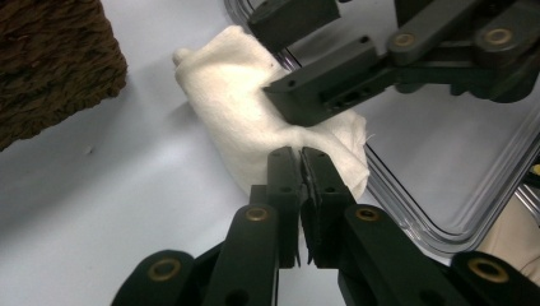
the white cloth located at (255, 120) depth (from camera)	9.2cm.
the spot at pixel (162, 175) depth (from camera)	11.7cm.
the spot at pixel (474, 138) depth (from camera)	17.3cm.
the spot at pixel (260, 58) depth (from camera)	9.5cm.
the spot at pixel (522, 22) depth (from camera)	7.5cm.
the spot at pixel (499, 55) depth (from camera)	7.4cm.
